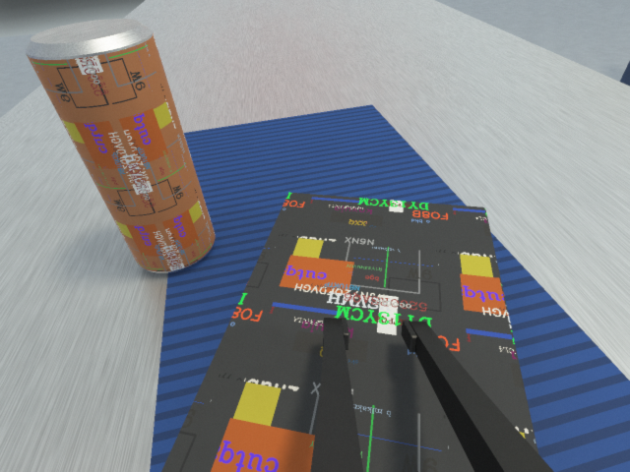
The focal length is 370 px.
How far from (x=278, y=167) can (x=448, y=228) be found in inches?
6.59

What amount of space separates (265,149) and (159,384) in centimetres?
23.4

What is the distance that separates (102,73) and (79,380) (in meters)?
0.146

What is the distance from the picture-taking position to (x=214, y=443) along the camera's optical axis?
133mm

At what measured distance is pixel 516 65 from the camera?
49.4 centimetres

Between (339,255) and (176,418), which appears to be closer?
(176,418)

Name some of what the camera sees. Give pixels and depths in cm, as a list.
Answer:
- book (375, 291): 18.1 cm
- can (127, 136): 17.2 cm

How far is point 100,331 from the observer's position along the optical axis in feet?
0.672

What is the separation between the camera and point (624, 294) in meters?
0.204

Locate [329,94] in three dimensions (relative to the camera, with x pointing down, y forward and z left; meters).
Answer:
(-0.173, 0.451, -0.017)

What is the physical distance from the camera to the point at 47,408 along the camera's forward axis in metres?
0.174

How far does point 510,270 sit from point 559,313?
1.35 inches

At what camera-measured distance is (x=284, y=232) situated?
219mm

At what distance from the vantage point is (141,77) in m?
0.165

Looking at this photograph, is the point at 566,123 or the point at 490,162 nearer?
the point at 490,162

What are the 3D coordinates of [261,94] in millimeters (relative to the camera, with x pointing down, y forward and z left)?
(-178, 464, 67)

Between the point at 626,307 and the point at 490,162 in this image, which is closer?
the point at 626,307

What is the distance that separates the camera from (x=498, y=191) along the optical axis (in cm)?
28.3
